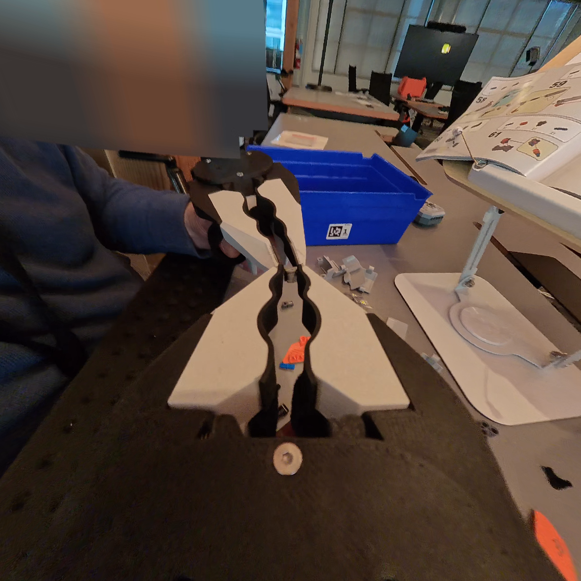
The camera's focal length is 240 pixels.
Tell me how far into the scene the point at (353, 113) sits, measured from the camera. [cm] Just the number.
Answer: 154.7
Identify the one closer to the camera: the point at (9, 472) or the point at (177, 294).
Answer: point at (9, 472)
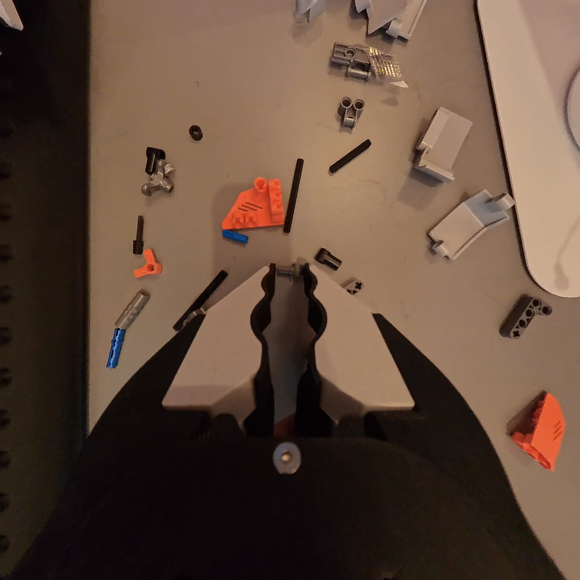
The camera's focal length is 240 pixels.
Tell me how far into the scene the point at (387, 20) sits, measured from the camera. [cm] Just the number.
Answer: 14.8
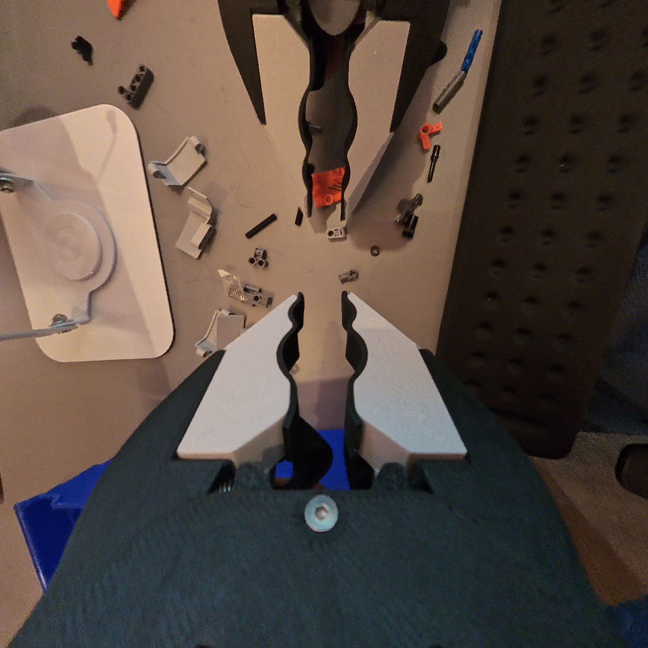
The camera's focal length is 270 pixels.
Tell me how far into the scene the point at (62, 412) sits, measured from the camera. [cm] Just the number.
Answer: 30.8
